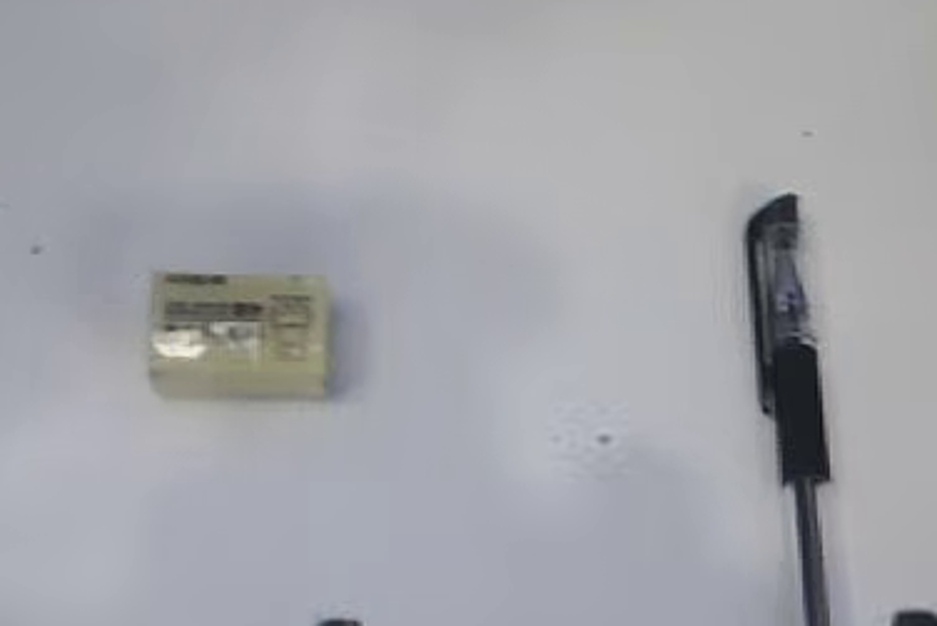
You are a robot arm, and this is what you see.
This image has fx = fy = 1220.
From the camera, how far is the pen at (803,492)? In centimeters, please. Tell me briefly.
The estimated depth of the pen at (803,492) from the camera is 25.3 centimeters.

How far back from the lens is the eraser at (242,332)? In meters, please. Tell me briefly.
In camera coordinates, the eraser at (242,332) has a depth of 0.232 meters.

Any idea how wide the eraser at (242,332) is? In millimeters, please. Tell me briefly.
To grasp the eraser at (242,332), the gripper must open about 24 millimeters.

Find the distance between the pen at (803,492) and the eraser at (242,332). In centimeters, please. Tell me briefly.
The eraser at (242,332) lies at a distance from the pen at (803,492) of about 11.6 centimeters.

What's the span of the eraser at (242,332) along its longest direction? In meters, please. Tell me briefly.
Along its longest axis, the eraser at (242,332) measures 0.034 meters.

